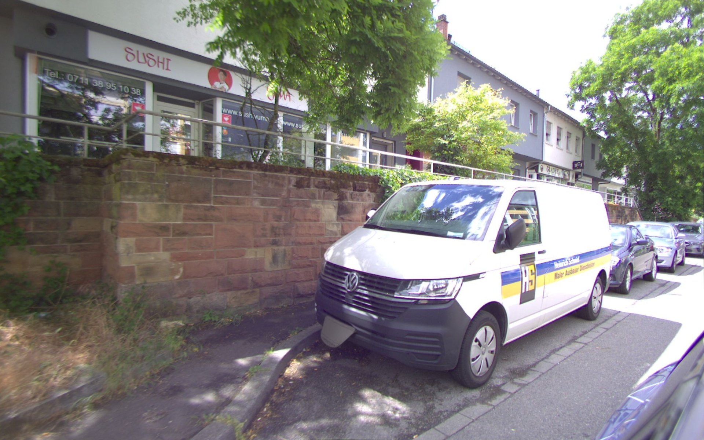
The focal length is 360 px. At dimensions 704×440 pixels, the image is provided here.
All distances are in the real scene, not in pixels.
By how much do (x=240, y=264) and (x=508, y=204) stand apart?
125 inches

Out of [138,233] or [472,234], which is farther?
[138,233]

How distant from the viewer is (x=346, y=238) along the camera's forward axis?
13.5 ft

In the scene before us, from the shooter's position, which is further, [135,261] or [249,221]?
[249,221]

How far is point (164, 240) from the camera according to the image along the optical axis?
4.01m

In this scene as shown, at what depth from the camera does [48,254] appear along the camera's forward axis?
175 inches

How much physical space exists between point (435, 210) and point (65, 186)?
15.9ft

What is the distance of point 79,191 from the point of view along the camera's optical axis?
15.1 ft

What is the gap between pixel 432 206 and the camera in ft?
17.7

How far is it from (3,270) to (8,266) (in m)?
0.06

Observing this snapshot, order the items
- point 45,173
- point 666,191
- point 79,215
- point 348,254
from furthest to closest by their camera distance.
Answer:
point 666,191 → point 79,215 → point 45,173 → point 348,254

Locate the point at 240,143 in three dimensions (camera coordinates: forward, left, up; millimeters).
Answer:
(5261, 1548, 1002)

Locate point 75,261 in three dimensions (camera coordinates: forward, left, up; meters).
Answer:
(4.60, 3.43, -0.56)

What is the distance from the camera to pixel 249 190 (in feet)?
15.2

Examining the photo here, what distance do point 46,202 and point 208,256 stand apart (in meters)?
2.07

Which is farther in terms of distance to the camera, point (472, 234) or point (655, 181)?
point (655, 181)

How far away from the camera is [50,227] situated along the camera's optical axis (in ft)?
14.5

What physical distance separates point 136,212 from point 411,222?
2955 millimetres

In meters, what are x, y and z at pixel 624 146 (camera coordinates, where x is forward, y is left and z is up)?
(22.68, -17.25, 4.13)

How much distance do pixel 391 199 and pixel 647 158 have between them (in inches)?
1011

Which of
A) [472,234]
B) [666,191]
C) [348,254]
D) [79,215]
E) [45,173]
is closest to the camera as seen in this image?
[472,234]

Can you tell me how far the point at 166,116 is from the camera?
408cm

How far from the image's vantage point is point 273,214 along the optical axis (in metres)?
4.89
